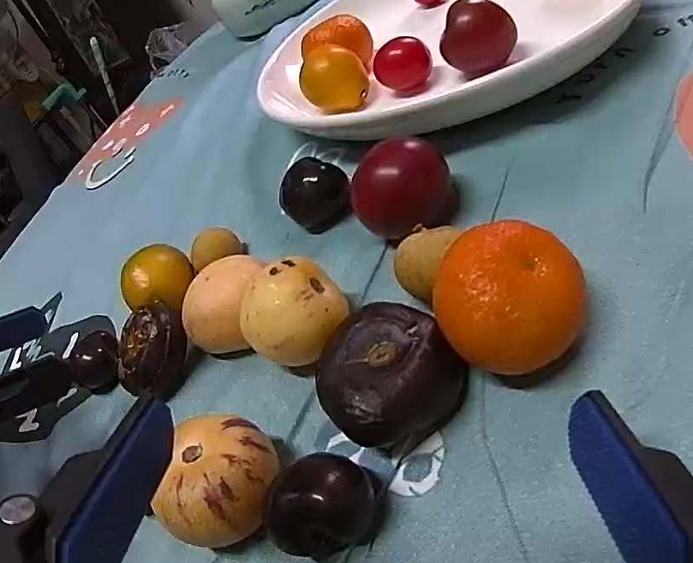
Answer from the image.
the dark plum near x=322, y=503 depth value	5 inches
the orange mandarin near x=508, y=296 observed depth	5 inches
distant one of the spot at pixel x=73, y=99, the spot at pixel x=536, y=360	The spot at pixel x=73, y=99
